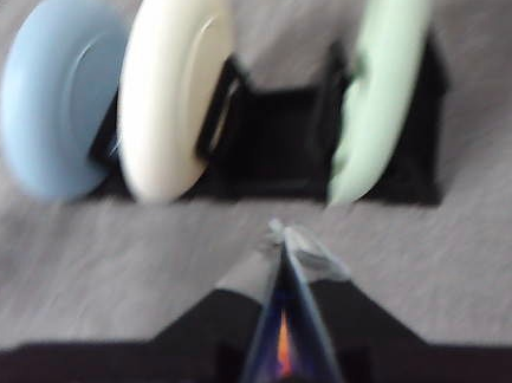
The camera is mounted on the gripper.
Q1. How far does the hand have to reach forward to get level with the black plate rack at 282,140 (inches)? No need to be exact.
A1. 13 inches.

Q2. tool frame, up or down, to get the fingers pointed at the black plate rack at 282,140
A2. Down.

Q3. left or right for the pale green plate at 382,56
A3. Right.

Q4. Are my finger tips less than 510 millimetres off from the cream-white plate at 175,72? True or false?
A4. True.

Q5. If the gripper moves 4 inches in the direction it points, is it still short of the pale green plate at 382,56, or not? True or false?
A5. True.

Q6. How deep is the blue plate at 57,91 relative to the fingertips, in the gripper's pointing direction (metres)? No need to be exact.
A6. 0.31 metres.

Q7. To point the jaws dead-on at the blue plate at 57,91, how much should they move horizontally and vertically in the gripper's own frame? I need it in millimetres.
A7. Left: 185 millimetres and down: 51 millimetres.

